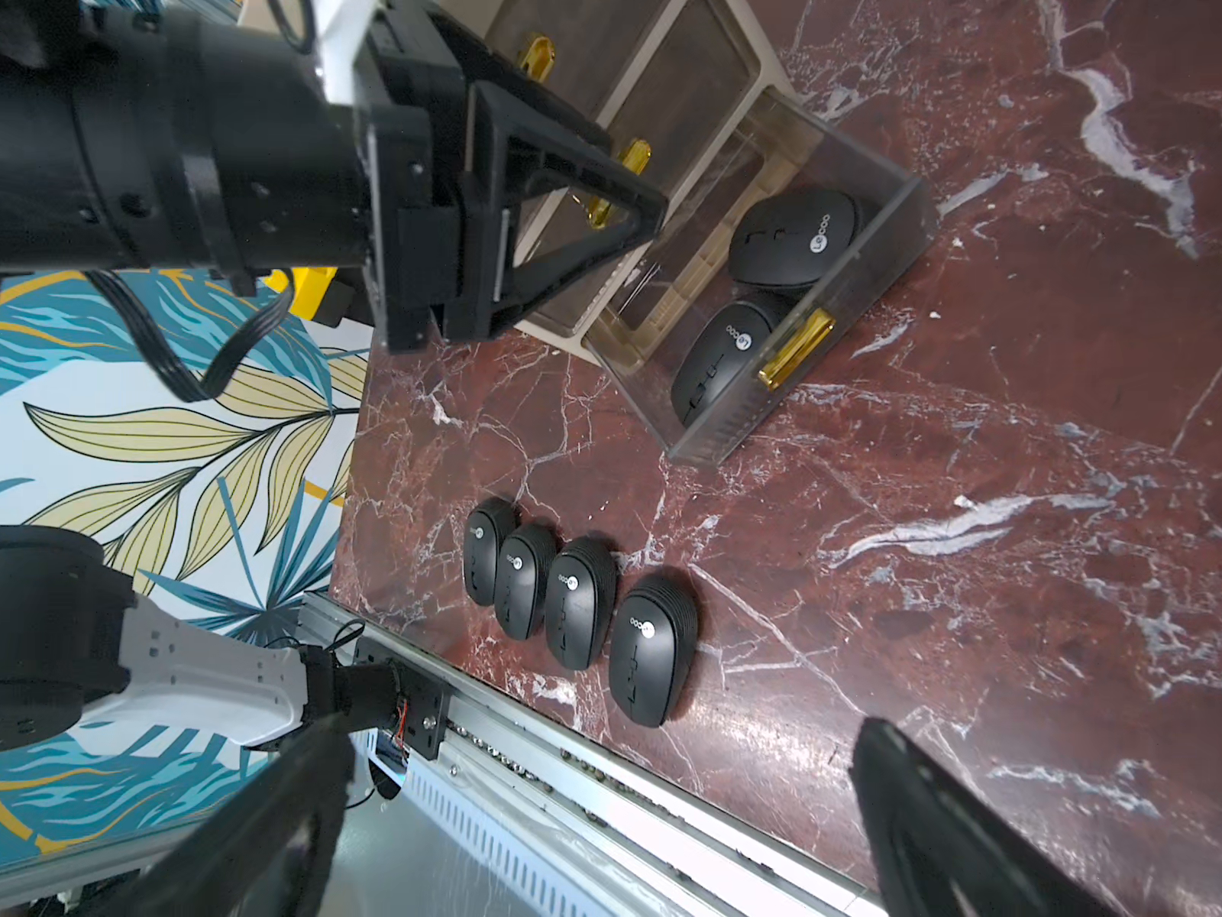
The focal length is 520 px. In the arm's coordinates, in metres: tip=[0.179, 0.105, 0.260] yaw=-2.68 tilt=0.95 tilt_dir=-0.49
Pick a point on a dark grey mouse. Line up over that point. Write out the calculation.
Dark grey mouse: at (796, 231)
Spot straight below the gripper: (889, 651)
Gap right in the image: about -0.013 m
Gap up in the image: about 0.228 m
Image right, in the arm's axes = (cos(yaw), sin(yaw)) = (cos(-2.68), sin(-2.68)) = (-0.895, -0.445)
Image up, in the arm's axes = (-sin(yaw), cos(yaw)) = (0.445, -0.895)
Move = gap right * image right + gap up * image up = -0.013 * (-0.895, -0.445) + 0.228 * (0.445, -0.895) = (0.113, -0.198) m
Goal = tip + move = (0.179, 0.105) + (0.113, -0.198) = (0.292, -0.093) m
Distance to move = sqrt(0.113^2 + (-0.198)^2) = 0.228 m
Lined up before the move (within 0.02 m)? 0.228 >= 0.02, so no
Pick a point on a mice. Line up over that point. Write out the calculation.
Mice: at (582, 571)
Spot straight below the gripper: (889, 651)
Gap right in the image: about -0.204 m
Gap up in the image: about 0.045 m
Image right, in the arm's axes = (cos(yaw), sin(yaw)) = (cos(-2.68), sin(-2.68)) = (-0.895, -0.445)
Image up, in the arm's axes = (-sin(yaw), cos(yaw)) = (0.445, -0.895)
Move = gap right * image right + gap up * image up = -0.204 * (-0.895, -0.445) + 0.045 * (0.445, -0.895) = (0.203, 0.051) m
Goal = tip + move = (0.179, 0.105) + (0.203, 0.051) = (0.382, 0.156) m
Distance to move = sqrt(0.203^2 + 0.051^2) = 0.209 m
Lined up before the move (within 0.02 m)? 0.209 >= 0.02, so no
